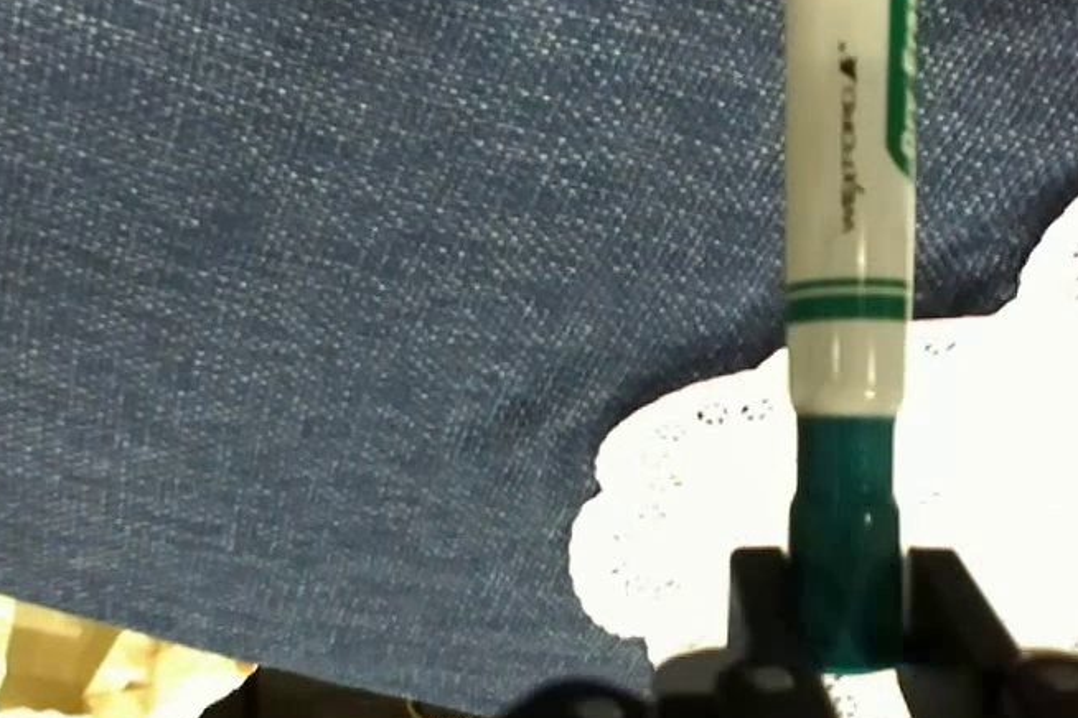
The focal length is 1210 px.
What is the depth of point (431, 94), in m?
0.34
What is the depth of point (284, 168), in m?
0.36
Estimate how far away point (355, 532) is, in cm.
47.5
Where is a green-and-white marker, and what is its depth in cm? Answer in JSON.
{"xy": [848, 144], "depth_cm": 15.4}
